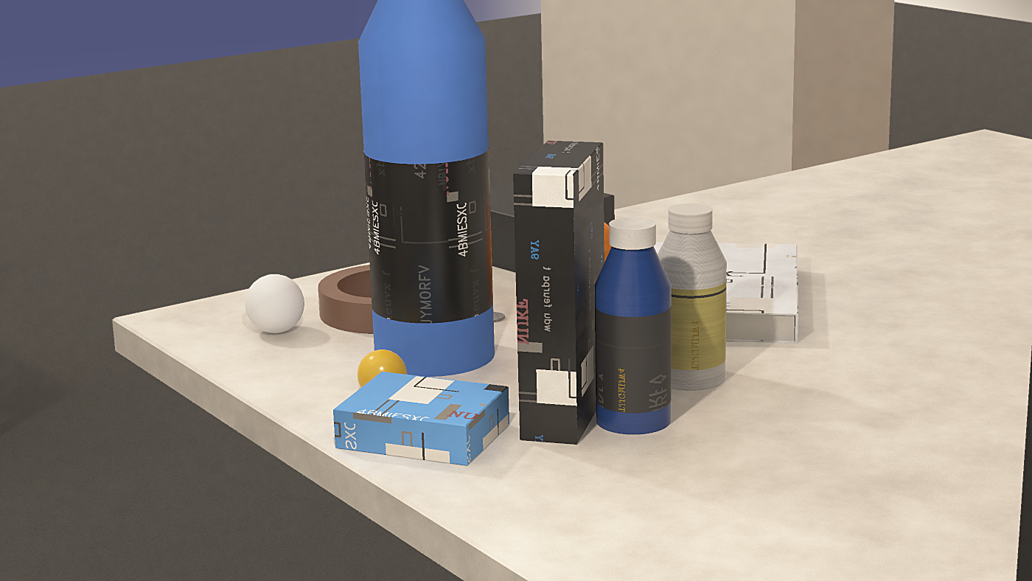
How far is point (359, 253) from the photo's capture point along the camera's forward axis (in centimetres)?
386.2

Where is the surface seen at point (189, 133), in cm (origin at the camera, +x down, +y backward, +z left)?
(-43.9, -502.2, 91.5)

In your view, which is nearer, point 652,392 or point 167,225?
point 652,392

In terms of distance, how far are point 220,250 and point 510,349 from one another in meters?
2.667

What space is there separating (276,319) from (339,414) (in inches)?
8.85

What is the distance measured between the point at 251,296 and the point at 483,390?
264 millimetres

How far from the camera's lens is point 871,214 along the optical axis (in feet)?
5.405

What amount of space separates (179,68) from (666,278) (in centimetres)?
503.3

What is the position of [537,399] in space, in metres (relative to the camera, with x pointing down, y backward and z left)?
(0.069, -1.144, -0.014)

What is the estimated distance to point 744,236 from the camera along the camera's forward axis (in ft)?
5.220

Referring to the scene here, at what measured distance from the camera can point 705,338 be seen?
1.224 m

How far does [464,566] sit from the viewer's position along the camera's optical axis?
1.029 metres

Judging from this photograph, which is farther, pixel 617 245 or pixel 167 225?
pixel 167 225

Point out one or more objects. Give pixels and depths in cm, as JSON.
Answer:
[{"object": "ball", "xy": [274, 303], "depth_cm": 134.5}, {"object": "bottle", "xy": [696, 298], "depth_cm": 121.3}]

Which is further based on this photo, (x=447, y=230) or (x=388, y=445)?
(x=447, y=230)

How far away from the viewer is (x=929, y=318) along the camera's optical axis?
1.367 meters

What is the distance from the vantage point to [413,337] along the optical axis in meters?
1.265

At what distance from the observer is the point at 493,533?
1027 mm
